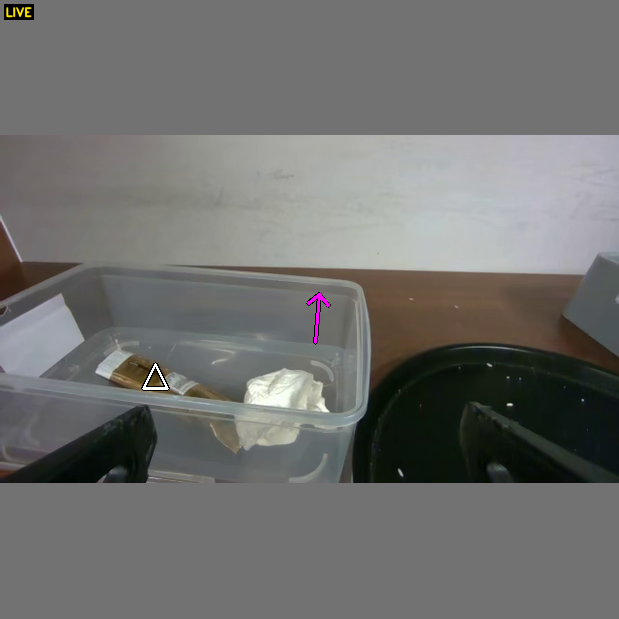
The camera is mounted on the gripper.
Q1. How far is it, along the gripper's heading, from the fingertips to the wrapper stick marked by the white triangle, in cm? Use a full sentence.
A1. The gripper's remaining advance to be level with the wrapper stick marked by the white triangle is 17.7 cm.

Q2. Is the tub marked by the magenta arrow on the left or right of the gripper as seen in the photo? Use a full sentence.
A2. Aligning the TCP with the tub marked by the magenta arrow requires a shift to the right.

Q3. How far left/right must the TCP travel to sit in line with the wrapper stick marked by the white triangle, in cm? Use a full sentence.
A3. Taken left-right from the claw, the wrapper stick marked by the white triangle is located 15.3 cm to the left.

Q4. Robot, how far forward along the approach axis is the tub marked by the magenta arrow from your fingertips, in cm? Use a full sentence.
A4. Counting only the direction the gripper points, the tub marked by the magenta arrow is ahead of the jaw tips by 23.7 cm.

